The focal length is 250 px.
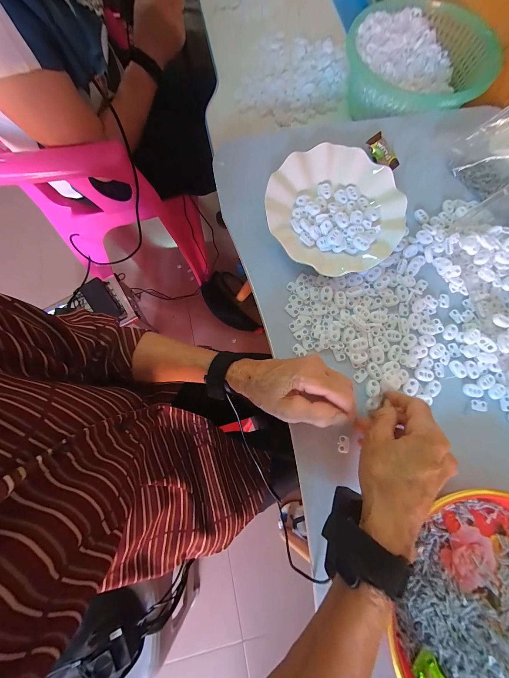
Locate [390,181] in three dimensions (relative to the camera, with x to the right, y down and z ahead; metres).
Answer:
(0.186, -0.217, 0.340)

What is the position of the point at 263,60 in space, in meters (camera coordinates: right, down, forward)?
(0.017, -0.542, 0.480)

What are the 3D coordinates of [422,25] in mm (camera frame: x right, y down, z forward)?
(282, -525, 414)

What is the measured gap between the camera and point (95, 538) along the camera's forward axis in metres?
0.21

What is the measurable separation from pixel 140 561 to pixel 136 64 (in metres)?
0.90

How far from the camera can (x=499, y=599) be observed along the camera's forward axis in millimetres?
245

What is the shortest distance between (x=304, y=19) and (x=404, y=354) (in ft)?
2.35

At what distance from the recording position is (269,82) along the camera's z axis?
465 mm

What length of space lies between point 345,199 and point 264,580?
112.8 centimetres

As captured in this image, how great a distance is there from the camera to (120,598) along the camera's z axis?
561mm

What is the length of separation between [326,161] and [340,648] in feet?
1.57

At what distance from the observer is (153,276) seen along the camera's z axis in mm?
1126

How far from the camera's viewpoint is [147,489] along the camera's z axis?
325 mm

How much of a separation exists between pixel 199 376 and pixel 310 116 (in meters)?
0.52

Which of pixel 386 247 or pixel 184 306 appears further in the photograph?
pixel 184 306

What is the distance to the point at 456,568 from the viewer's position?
0.827ft

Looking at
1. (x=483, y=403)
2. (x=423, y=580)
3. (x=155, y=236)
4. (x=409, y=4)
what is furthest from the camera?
(x=155, y=236)

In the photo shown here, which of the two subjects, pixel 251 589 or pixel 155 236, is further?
pixel 155 236

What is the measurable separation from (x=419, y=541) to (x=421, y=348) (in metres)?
0.20

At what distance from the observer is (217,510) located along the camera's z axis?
38.1 cm

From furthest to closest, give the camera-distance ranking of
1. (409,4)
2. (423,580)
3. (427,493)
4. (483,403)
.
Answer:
(409,4)
(483,403)
(423,580)
(427,493)

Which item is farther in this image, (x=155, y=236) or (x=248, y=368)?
(x=155, y=236)

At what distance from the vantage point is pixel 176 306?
1.11 m
